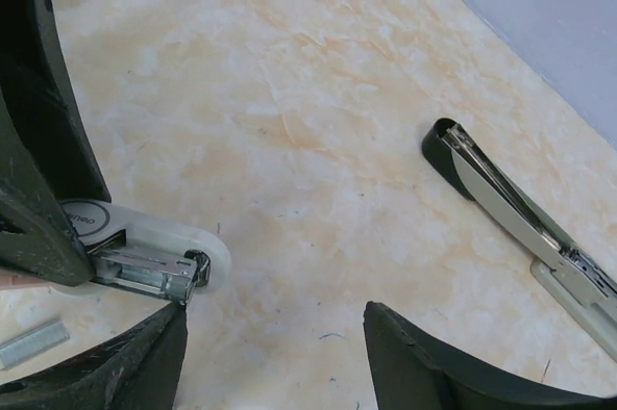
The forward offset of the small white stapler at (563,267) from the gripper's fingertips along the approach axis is 11.0 centimetres.
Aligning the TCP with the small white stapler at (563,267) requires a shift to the right.
